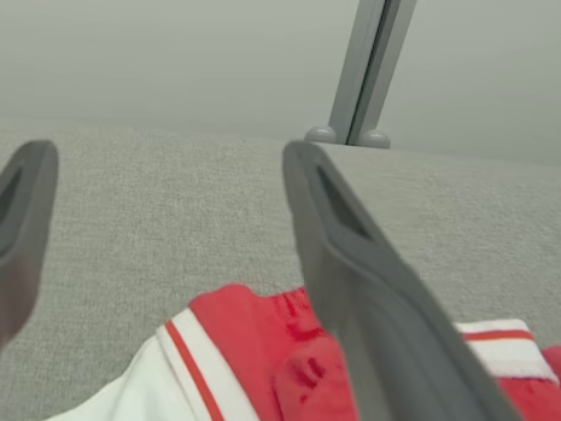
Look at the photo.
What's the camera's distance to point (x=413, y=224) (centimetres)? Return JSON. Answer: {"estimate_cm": 36.8}
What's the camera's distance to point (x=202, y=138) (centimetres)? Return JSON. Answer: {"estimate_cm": 43.9}
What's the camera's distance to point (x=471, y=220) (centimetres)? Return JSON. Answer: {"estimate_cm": 38.7}
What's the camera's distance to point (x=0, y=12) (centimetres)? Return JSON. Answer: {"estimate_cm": 61.8}
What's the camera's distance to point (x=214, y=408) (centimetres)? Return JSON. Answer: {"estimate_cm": 21.3}
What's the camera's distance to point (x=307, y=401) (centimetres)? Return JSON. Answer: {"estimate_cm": 18.9}
